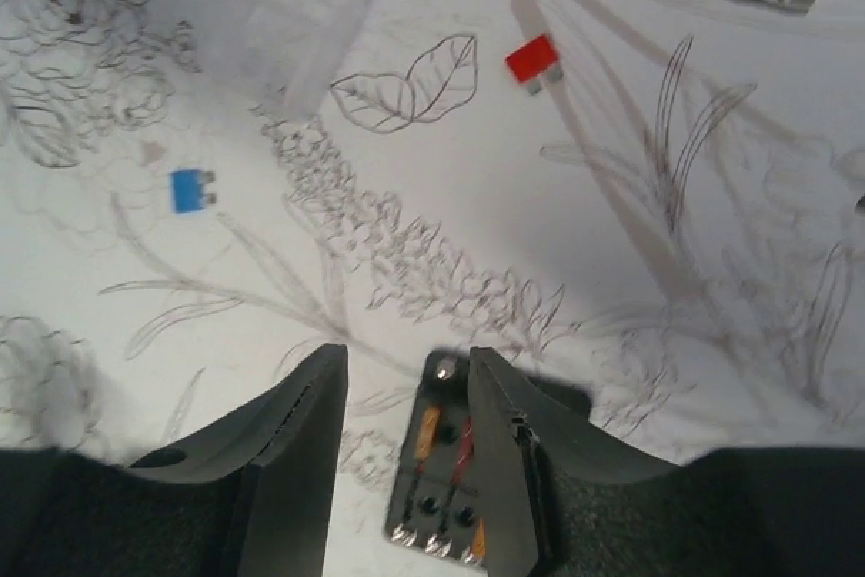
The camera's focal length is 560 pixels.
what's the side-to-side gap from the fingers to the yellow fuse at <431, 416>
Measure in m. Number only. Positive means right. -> 0.01
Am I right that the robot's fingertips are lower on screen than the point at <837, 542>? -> no
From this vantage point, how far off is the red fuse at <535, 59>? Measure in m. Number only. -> 0.23
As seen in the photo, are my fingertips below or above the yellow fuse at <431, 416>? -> above
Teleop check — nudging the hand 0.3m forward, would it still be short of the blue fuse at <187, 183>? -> no
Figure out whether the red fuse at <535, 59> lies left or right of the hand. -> right
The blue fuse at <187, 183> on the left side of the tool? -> yes
